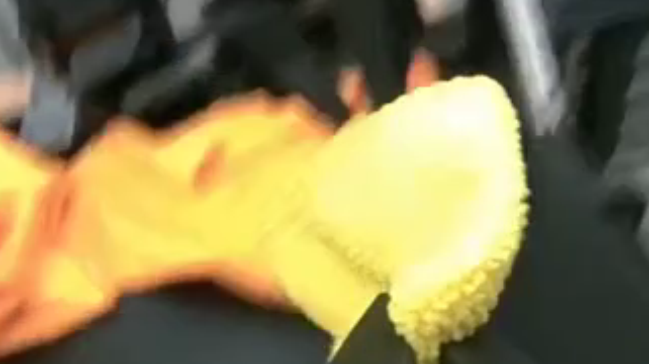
(1) What's the distance from my viewpoint to the point at column 298, row 45, in cm? Format: JSON
Solution: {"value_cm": 23.5}
(2) For this image, is the point at column 617, row 312 less than 100 cm away from the camera? Format: JSON
Solution: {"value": true}
(3) How far does the camera sit from the point at column 581, row 29, in cm? Format: JSON
Solution: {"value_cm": 62.5}
